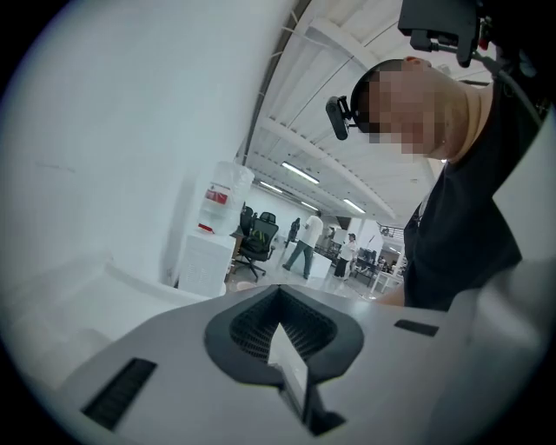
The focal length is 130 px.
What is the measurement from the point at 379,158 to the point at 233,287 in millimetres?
3368

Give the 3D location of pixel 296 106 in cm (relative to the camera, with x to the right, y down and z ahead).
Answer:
(29.9, -191.9, 174.4)

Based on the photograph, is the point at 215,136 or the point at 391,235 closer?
the point at 215,136

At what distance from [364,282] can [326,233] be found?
2308 mm

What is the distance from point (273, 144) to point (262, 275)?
10.493ft

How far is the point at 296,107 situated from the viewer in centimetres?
176.3

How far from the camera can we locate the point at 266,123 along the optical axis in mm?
2276

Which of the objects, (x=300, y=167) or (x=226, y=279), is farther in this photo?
(x=300, y=167)

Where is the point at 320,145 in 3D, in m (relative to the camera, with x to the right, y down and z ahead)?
(0.911, -1.681, 2.565)

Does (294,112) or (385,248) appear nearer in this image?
(294,112)

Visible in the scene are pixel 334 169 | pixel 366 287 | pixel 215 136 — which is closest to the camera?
pixel 215 136

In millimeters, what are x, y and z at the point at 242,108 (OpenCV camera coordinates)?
(-423, -1348, 1231)

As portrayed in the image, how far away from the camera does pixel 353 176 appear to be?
3057 mm

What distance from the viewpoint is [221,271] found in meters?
0.719

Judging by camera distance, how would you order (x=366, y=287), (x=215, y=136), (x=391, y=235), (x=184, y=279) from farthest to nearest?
(x=391, y=235)
(x=366, y=287)
(x=215, y=136)
(x=184, y=279)

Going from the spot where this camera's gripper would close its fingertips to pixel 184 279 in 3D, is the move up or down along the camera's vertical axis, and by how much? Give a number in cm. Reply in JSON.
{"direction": "down", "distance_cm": 29.3}

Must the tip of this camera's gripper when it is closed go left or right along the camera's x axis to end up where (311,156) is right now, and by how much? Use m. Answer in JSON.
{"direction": "right", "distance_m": 0.843}

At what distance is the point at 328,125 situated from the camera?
1904 millimetres

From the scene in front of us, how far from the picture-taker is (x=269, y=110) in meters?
2.028

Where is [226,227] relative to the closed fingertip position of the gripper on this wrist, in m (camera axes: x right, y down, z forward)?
(-0.326, -0.021, 0.652)

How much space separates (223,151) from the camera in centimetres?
141.0

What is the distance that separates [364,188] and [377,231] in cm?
224.4

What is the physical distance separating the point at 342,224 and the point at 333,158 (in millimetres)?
2993

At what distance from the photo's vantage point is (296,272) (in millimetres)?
3116

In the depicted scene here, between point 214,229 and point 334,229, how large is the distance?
16.243 ft

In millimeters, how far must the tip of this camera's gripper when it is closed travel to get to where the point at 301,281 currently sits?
2911

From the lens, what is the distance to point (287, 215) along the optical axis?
507.4 cm
